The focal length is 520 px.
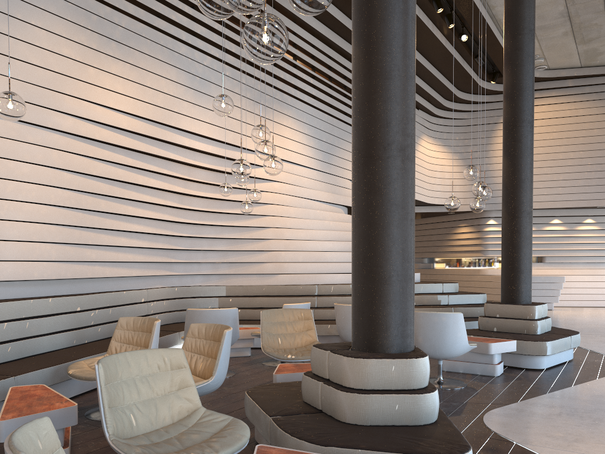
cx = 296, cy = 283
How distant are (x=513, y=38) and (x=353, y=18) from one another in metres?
4.58

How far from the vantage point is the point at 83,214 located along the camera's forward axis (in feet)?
17.8

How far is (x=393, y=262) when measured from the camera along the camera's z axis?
2963 millimetres

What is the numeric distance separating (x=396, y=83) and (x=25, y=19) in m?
3.72

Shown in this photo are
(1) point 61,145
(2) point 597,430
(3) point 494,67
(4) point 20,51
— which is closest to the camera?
(2) point 597,430

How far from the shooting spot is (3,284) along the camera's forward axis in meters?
4.72

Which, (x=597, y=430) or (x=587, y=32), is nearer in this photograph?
(x=597, y=430)

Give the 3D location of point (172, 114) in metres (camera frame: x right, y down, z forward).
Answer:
(-1.48, -2.02, 6.23)

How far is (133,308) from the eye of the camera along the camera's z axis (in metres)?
6.53

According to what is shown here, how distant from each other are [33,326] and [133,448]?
10.1 ft

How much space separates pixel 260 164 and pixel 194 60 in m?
1.76

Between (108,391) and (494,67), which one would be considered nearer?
(108,391)

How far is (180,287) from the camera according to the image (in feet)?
25.0

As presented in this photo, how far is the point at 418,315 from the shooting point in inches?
202

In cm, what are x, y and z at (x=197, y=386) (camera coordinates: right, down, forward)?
(-67, 69, 352)

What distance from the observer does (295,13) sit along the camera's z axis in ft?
27.4

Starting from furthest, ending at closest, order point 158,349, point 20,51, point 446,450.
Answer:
point 20,51 > point 158,349 > point 446,450

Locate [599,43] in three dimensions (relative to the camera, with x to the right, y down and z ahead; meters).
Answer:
(6.76, -5.35, 11.63)

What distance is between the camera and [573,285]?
48.8ft

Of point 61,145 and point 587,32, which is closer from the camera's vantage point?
point 61,145

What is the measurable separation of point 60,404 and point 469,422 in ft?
9.63

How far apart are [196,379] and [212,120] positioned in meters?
4.11

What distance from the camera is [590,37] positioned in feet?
37.1
